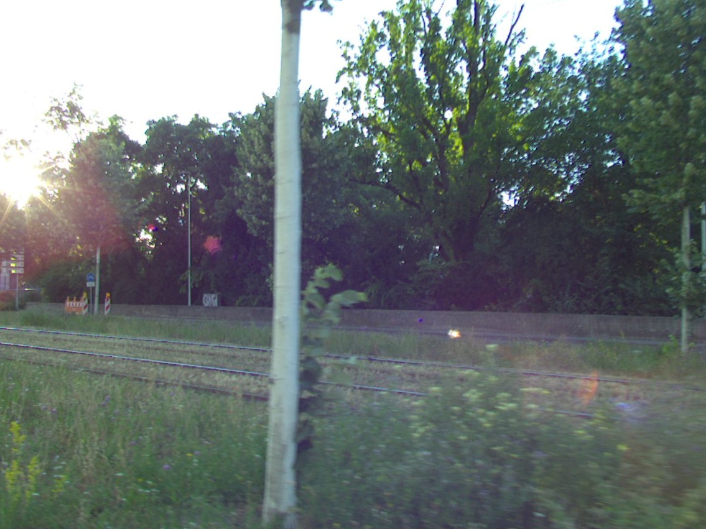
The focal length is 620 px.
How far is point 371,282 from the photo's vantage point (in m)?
30.1

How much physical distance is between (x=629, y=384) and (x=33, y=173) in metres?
49.7

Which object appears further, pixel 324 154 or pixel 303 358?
pixel 324 154

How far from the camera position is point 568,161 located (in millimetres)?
26681

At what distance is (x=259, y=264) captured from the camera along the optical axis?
1365 inches

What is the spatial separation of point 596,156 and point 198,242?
81.4 feet

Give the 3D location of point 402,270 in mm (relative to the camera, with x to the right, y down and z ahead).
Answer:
(2269, 287, 29599)

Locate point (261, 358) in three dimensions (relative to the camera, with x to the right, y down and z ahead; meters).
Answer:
(-1.78, 1.78, 11.85)

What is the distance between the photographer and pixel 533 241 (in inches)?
1108

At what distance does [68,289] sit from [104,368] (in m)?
42.4

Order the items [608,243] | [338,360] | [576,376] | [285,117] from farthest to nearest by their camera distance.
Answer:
[608,243]
[338,360]
[576,376]
[285,117]

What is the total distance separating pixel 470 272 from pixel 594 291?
553cm

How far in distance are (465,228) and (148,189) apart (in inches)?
864

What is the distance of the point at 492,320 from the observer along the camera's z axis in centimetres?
2560

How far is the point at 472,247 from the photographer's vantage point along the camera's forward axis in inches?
1222

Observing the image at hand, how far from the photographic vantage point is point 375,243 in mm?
30022

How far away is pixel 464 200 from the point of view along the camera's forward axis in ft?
91.5

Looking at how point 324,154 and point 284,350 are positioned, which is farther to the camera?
point 324,154

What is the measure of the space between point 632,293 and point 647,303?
0.57 m

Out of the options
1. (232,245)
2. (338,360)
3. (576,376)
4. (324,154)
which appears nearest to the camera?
(576,376)

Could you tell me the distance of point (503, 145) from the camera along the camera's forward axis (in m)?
25.6

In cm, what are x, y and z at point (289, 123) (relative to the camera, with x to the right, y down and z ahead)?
(-33, -71, 319)

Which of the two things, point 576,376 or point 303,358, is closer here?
point 576,376
